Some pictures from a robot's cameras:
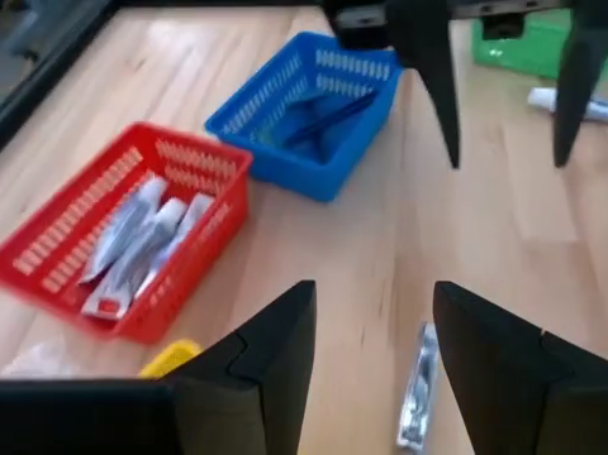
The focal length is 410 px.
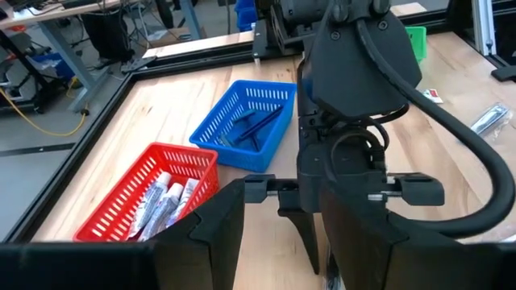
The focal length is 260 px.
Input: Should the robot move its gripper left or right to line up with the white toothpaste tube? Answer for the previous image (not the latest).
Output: Left
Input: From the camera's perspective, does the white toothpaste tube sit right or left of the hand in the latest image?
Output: Left
